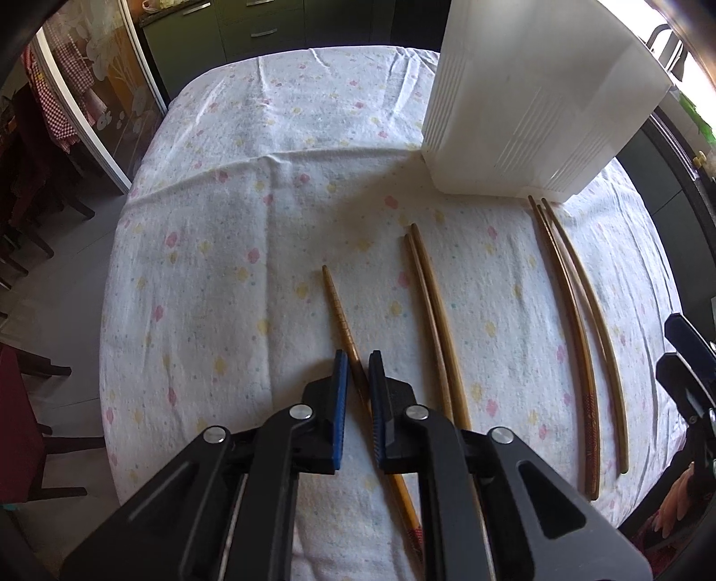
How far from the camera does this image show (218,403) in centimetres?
11.9

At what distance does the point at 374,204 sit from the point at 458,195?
58 mm

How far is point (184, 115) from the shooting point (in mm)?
198

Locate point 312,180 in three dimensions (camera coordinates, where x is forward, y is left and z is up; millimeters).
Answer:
(166, 28, 72)

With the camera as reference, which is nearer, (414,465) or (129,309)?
(414,465)

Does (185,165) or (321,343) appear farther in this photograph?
(185,165)

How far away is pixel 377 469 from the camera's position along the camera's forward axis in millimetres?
112

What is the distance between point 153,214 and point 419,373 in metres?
0.205

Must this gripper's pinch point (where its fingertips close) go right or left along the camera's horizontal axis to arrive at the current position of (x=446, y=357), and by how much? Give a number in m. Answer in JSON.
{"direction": "right", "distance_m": 0.045}

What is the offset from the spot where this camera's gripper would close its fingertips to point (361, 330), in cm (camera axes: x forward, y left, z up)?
(0.5, -0.3, 1.6)

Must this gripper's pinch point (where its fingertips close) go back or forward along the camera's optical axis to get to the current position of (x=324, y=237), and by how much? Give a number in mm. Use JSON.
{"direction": "forward", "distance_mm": 21}

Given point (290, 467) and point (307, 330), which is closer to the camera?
point (290, 467)

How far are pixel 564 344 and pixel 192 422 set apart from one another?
22.3 cm

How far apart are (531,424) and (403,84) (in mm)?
310

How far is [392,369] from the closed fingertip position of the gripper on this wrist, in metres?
0.018

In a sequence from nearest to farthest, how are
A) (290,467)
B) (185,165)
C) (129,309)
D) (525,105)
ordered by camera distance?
(290,467)
(525,105)
(129,309)
(185,165)

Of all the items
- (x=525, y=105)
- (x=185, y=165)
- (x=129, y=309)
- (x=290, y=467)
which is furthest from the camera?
(x=185, y=165)

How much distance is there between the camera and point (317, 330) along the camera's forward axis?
13.4 cm

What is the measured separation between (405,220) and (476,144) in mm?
62

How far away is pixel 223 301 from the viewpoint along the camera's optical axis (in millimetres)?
137

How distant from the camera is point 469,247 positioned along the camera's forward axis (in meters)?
0.154

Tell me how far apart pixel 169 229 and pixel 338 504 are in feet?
0.631

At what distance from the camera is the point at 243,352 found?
0.128 m

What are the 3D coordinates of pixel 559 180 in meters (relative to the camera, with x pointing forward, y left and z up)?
(0.145, -0.146, 0.081)

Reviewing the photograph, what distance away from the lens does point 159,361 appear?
0.123m

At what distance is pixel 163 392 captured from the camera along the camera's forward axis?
11.8 centimetres

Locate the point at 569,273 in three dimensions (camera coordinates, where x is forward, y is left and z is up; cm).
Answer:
(15.4, -15.4, 1.4)
